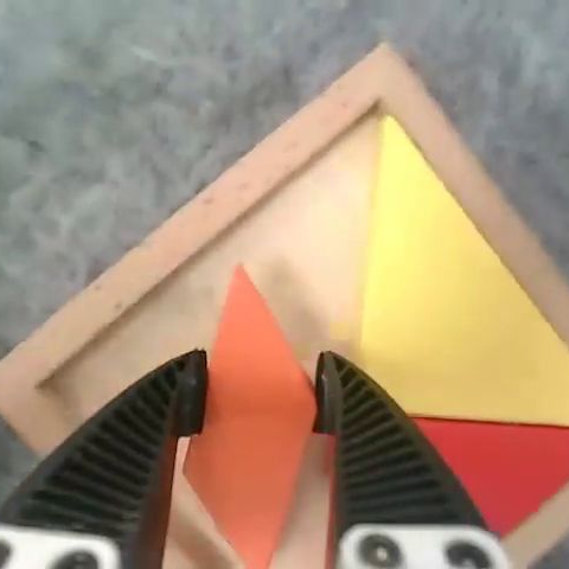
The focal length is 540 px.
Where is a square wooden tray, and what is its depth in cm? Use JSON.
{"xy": [170, 231], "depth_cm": 12.8}
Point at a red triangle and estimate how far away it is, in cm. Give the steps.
Location: (522, 468)
Opposite edges: (507, 535), (514, 424)
Apparent size = √((514 - 507)² + (535 - 424)²) = 111 px
True size ≈ 2.8 cm
Distance = focal length × true size / apparent size = 540 × 2.8 / 111 = 13.6 cm
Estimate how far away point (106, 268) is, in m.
0.134
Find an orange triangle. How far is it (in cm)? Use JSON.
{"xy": [261, 456], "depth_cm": 12.0}
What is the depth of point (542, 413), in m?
0.132
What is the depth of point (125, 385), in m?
0.134
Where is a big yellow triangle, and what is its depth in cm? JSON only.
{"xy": [455, 319], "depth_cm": 13.1}
